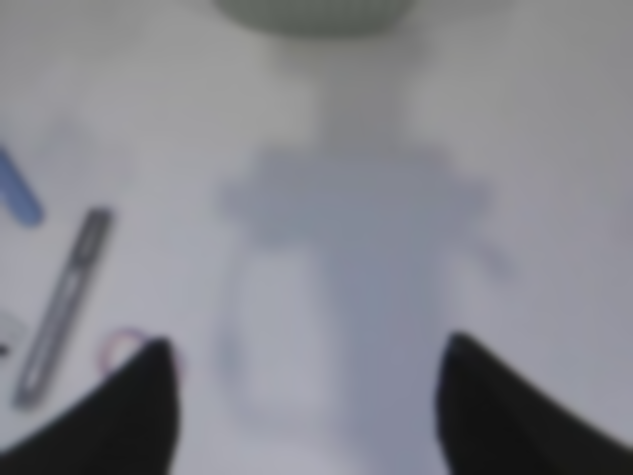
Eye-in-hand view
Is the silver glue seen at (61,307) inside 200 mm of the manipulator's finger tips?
no
